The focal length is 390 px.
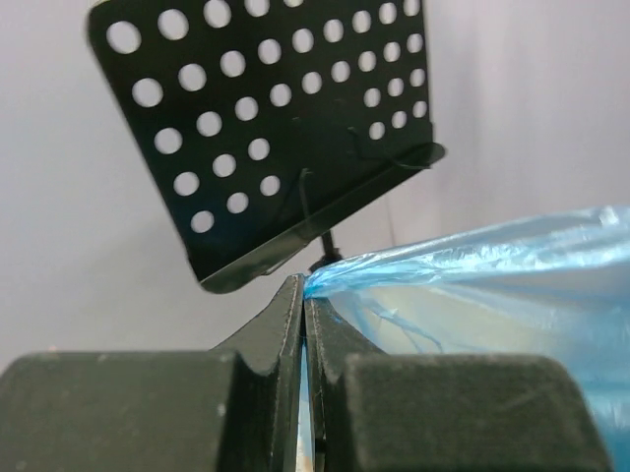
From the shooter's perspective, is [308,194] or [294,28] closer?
[294,28]

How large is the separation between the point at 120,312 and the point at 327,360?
1.848 feet

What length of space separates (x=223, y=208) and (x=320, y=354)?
34.1 centimetres

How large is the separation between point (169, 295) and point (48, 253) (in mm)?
185

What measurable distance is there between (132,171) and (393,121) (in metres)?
0.357

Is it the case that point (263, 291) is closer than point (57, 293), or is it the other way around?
point (57, 293)

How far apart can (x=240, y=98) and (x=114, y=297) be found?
346 millimetres

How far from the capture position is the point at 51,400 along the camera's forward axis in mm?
31

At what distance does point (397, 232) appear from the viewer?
1.016 meters

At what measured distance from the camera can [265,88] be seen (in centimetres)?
38.9

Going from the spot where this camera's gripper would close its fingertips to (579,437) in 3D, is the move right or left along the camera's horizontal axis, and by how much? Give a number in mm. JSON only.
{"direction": "right", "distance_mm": 23}

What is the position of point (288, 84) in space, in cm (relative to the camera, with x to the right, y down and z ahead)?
(-1.9, -16.4, 40.5)

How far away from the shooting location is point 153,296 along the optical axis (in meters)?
0.588

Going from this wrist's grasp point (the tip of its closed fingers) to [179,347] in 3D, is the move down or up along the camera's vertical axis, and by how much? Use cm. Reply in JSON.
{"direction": "down", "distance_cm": 16.3}

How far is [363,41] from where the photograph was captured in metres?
0.445

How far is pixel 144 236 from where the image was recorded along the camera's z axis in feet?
1.816

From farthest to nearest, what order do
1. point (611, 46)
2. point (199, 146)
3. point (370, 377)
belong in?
point (611, 46) > point (199, 146) > point (370, 377)

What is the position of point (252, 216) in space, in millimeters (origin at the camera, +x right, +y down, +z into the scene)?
(-60, -25, 423)

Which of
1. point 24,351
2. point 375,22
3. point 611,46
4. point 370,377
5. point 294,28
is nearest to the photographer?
point 370,377

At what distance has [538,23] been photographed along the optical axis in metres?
0.565

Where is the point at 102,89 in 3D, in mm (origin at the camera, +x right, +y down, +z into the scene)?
(-249, -182, 466)

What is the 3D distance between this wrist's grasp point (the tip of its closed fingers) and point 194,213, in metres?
0.262

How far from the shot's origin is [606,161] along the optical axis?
0.600 meters

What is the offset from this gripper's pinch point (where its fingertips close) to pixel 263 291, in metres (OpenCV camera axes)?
(-0.084, 0.083, 0.604)

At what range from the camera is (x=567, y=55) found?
562mm

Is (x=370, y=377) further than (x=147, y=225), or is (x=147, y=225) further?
(x=147, y=225)

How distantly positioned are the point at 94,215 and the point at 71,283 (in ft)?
0.308
